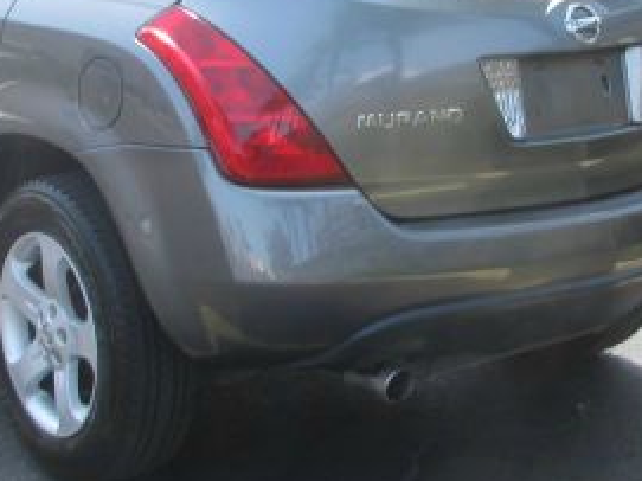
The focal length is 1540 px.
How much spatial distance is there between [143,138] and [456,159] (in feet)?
2.38

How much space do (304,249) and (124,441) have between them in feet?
2.51

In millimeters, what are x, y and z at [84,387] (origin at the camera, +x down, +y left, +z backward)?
(381, 615, -4015)

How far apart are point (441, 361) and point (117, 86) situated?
101cm

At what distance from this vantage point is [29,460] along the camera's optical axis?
168 inches

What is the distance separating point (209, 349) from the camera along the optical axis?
360 centimetres

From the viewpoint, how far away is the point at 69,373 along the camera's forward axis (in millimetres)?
4014

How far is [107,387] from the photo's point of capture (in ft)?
12.5

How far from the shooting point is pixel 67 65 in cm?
381

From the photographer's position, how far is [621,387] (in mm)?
4859

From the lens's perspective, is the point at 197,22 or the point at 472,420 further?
the point at 472,420

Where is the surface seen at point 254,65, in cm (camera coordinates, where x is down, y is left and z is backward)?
(-39, 15, -345)

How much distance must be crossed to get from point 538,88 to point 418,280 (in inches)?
22.9

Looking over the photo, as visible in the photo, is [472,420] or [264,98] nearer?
[264,98]

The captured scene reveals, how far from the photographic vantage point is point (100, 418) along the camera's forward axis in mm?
3847

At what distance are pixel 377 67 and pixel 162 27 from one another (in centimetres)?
51

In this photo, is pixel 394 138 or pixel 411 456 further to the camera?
pixel 411 456

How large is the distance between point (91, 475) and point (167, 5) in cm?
123

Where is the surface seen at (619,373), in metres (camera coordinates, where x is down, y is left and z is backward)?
(0.43, -0.96, -4.98)

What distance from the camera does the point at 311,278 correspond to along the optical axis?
11.3ft

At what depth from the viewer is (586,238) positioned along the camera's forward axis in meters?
3.75
